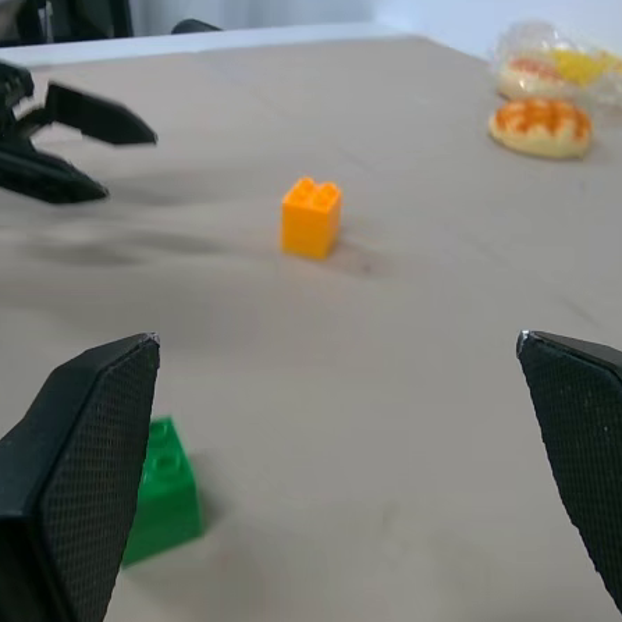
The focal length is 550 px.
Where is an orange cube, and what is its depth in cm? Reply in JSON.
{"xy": [312, 216], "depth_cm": 33.3}
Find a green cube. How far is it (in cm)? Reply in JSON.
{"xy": [160, 471], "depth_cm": 17.9}
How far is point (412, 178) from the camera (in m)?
0.452
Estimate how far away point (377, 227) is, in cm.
38.5
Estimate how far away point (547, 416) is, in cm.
9.1
